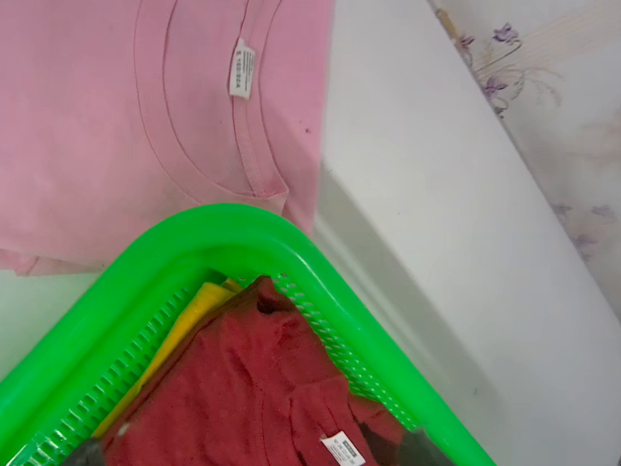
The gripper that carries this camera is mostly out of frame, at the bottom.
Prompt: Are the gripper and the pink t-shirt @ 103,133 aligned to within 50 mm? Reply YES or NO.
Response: NO.

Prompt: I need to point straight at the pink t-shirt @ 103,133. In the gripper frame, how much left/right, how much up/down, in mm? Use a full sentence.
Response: The in-plane displacement from the gripper axis to the pink t-shirt @ 103,133 amounts to 93 mm to the left and 41 mm up.

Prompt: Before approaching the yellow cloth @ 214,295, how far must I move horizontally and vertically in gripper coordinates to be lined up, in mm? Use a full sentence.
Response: The sideways and vertical offset from the gripper's axis to the yellow cloth @ 214,295 is 27 mm to the left and 41 mm down.

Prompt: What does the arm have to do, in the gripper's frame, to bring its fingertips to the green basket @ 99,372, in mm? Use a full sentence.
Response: Measured from the fingertips in the gripper's frame, the green basket @ 99,372 lies 80 mm to the left, 51 mm down and 77 mm forward.

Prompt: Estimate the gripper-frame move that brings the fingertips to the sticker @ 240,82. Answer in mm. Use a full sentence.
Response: Measured from the fingertips in the gripper's frame, the sticker @ 240,82 lies 13 mm to the left, 63 mm up and 216 mm forward.

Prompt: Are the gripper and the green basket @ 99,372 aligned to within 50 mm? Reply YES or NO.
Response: NO.

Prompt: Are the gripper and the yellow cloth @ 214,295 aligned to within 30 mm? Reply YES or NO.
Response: NO.

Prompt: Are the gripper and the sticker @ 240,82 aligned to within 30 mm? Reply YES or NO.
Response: NO.

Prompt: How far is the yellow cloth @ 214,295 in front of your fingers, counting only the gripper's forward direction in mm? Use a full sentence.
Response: The yellow cloth @ 214,295 lies ahead of the gripper tips, along the gripper axis, by 125 mm.

